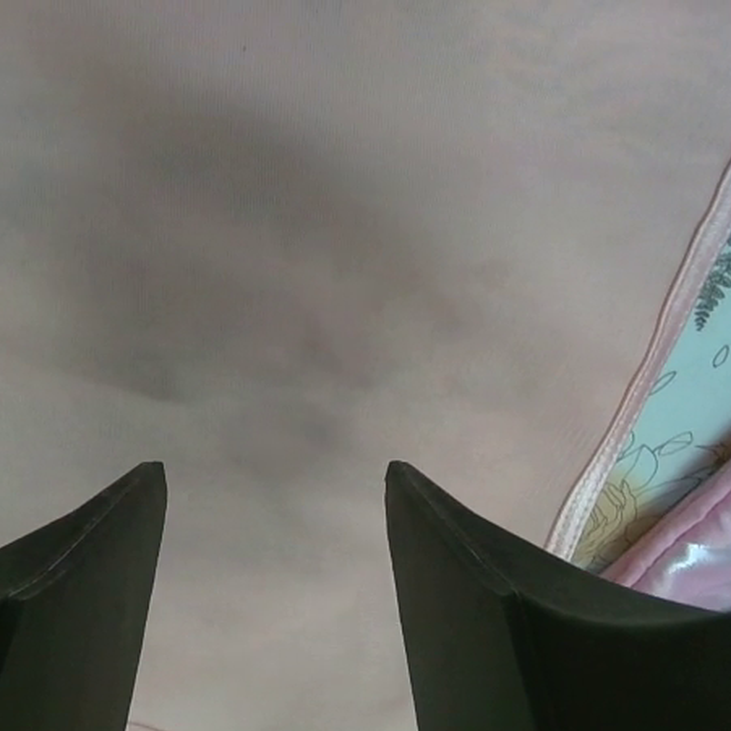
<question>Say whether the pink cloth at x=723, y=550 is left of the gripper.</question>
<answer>no</answer>
